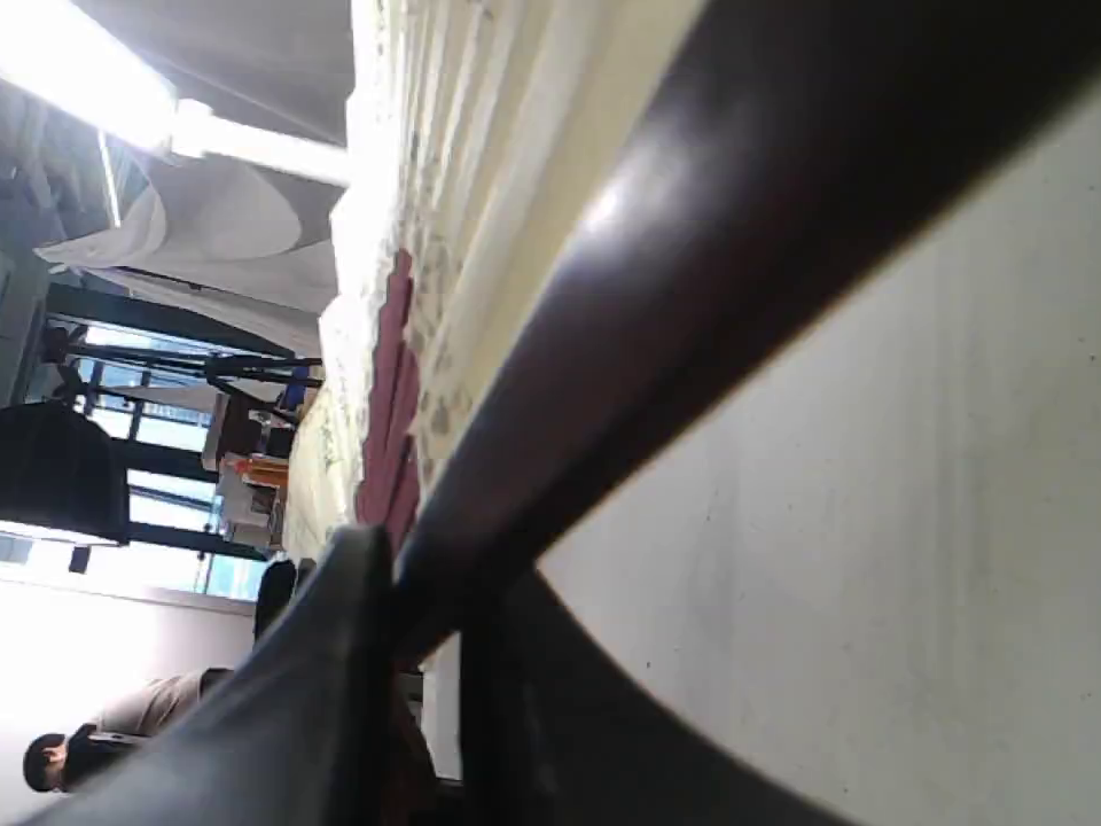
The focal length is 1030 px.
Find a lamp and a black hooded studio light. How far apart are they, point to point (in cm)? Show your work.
Lamp: at (32, 41), depth ≈ 39.8 cm
Black hooded studio light: at (32, 477), depth ≈ 363.4 cm
Difference across the image ≈ 134.3 cm
Depth difference = 363.4 - 39.8 = 323.6 cm
Total distance = sqrt(difference across the image^2 + depth difference^2) = sqrt(134.3^2 + 323.6^2) = 350.4 cm
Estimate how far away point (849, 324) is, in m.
0.46
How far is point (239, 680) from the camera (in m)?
0.08
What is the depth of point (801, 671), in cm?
44.8
